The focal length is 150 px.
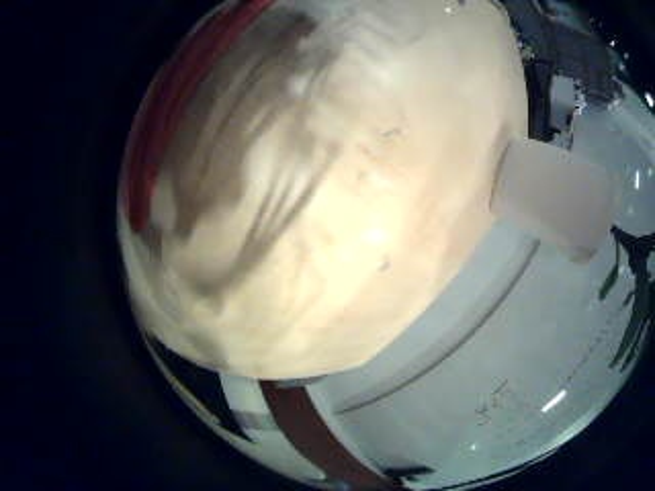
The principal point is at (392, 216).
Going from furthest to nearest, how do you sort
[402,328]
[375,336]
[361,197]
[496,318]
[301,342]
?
[496,318], [402,328], [375,336], [301,342], [361,197]

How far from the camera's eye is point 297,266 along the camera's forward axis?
97 millimetres

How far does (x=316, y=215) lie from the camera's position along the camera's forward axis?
90mm

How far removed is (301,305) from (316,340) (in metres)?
0.092

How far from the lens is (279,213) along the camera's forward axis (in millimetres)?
75

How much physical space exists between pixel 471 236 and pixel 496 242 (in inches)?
21.34

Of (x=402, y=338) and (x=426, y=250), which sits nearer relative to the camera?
(x=426, y=250)

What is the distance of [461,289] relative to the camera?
2.210 feet

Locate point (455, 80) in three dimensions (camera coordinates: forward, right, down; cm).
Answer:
(9.6, 5.3, -11.4)

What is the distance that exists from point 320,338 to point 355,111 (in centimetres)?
24.4

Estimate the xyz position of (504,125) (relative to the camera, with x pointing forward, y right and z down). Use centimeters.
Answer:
(17.5, 16.7, -13.5)

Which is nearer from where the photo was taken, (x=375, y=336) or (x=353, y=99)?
(x=353, y=99)

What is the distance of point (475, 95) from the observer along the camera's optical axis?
0.116 meters

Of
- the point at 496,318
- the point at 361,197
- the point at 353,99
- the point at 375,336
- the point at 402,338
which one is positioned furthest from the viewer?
the point at 402,338

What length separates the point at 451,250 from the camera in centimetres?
24.2

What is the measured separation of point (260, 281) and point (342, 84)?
0.443 ft

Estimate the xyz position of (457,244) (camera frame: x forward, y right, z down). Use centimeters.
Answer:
(24.6, 11.0, 4.8)

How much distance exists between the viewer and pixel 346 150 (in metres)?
0.082

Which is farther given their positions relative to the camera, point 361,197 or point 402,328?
point 402,328

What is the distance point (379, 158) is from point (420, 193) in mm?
53

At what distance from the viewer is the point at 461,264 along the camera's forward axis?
0.328m

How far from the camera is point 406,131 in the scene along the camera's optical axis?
3.85 inches

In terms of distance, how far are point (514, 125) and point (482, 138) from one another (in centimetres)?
13.8
